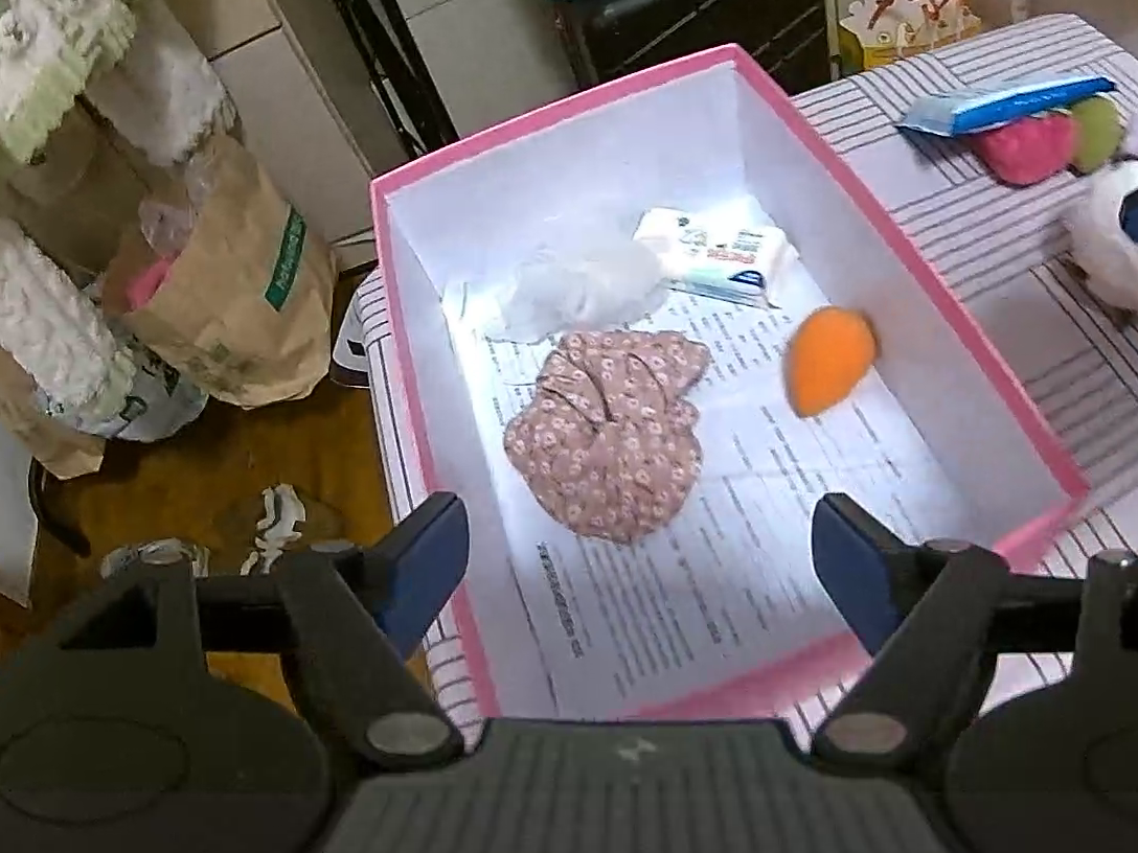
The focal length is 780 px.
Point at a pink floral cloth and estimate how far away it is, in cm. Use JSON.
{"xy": [612, 434], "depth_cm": 35.3}
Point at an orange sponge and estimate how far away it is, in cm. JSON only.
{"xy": [826, 366], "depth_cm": 35.9}
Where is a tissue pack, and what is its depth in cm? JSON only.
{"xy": [717, 256], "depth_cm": 41.8}
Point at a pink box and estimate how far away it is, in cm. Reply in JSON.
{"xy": [561, 120], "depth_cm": 39.2}
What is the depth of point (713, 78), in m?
0.400
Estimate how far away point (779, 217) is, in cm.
43.1
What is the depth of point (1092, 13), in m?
1.050
